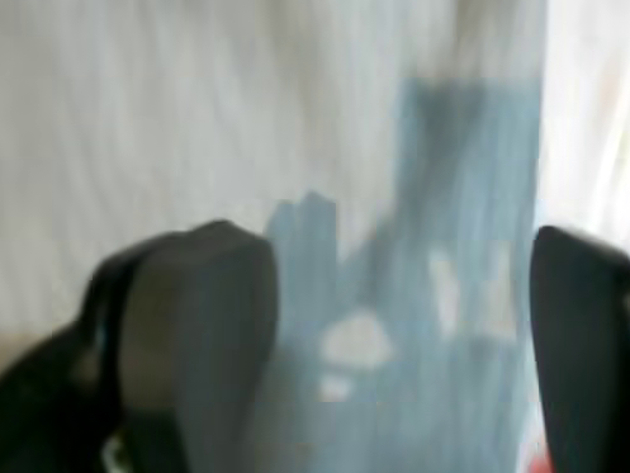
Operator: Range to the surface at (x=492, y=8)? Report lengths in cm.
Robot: ~18.4 cm
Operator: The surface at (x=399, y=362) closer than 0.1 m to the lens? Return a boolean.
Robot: False
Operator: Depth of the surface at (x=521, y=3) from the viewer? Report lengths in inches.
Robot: ~7.3 in
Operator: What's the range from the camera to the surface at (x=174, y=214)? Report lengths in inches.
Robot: ~7.0 in
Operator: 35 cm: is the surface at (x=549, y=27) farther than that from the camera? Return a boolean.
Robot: False
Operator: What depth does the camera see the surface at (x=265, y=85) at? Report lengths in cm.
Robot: ~18.1 cm
